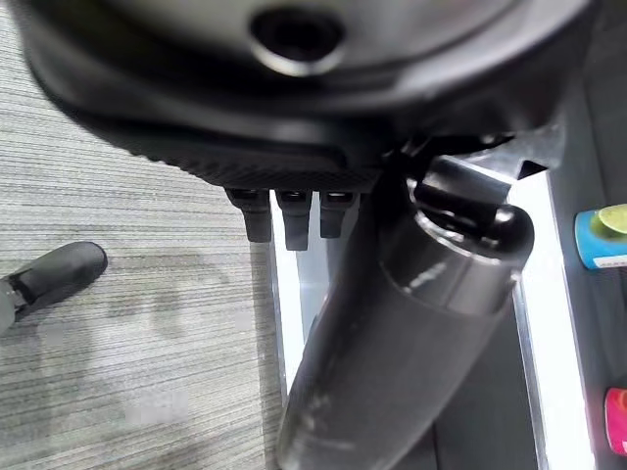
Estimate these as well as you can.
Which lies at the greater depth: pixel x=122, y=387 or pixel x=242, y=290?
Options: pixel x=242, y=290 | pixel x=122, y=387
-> pixel x=242, y=290
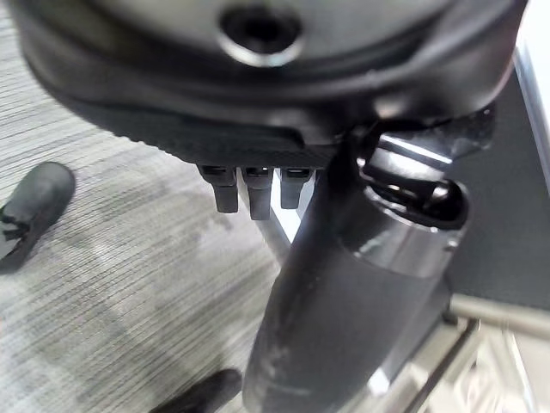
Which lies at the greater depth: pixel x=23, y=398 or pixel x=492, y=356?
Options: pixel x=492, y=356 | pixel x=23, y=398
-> pixel x=492, y=356
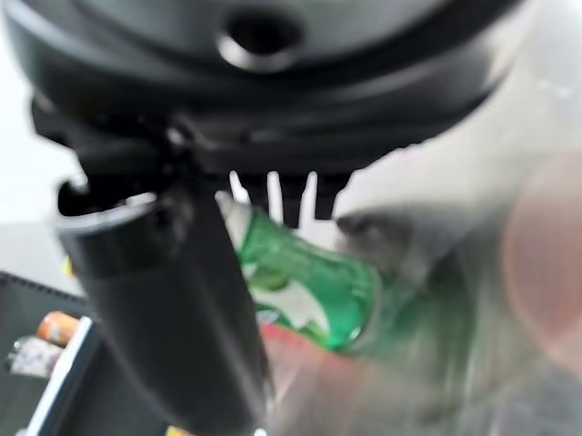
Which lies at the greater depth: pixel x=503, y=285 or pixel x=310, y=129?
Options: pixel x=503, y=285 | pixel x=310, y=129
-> pixel x=503, y=285
